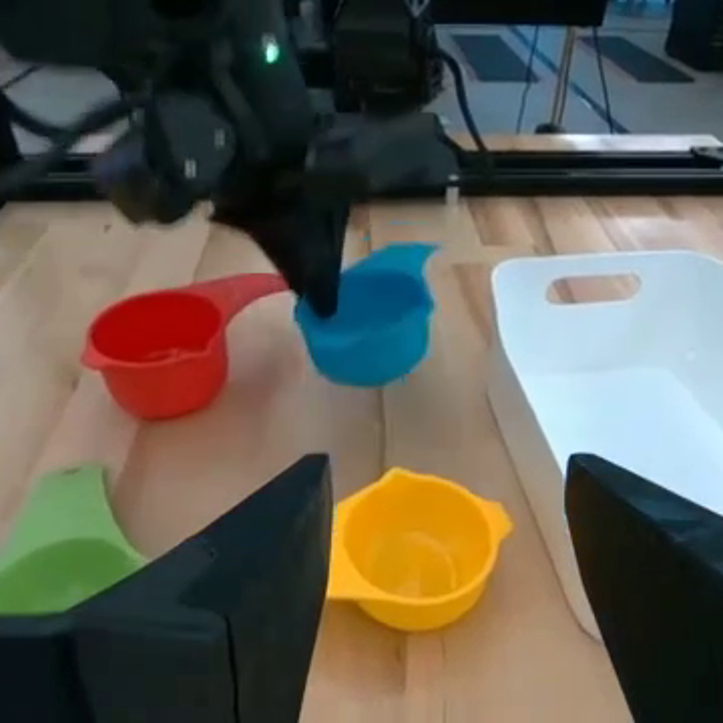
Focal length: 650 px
If this shot were displayed mirrored, like a selfie preview, is the blue cup @ column 368, row 344 on the left or right of the red cup @ column 157, row 342? Answer in JSON. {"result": "left"}
If the image is revealed gradually from the bottom up, which of the yellow cup @ column 416, row 535 or the blue cup @ column 368, row 344 appears last? Answer in JSON. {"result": "the blue cup"}
If you edit the photo so the blue cup @ column 368, row 344 and the red cup @ column 157, row 342 trade places, would the blue cup @ column 368, row 344 then be on the left or right of the red cup @ column 157, row 342? Answer in JSON. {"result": "left"}
